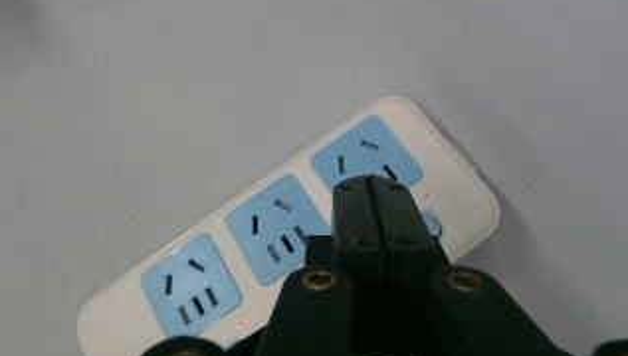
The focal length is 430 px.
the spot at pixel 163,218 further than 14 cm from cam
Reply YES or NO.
YES
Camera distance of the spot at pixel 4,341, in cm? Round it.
approx. 21 cm
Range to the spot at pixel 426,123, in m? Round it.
approx. 0.17 m
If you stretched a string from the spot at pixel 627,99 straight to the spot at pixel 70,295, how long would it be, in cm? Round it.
approx. 27 cm
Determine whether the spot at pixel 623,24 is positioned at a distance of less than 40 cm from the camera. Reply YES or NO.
YES
